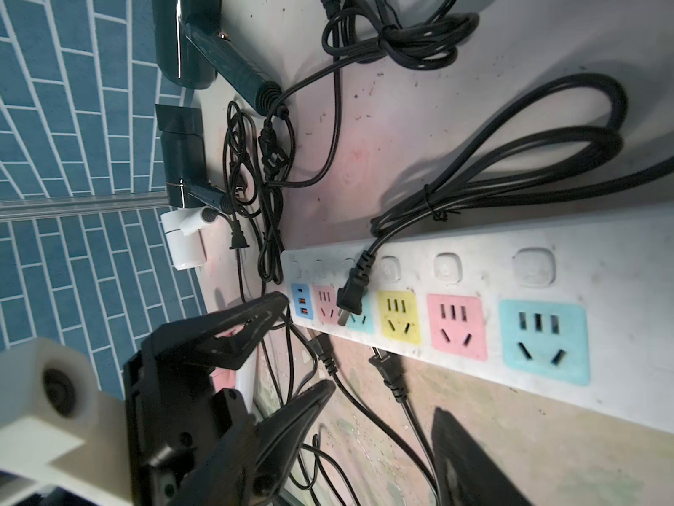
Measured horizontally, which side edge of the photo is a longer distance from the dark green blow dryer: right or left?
right
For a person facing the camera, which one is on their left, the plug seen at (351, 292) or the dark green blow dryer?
the plug
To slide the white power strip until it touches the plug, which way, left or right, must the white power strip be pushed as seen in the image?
left
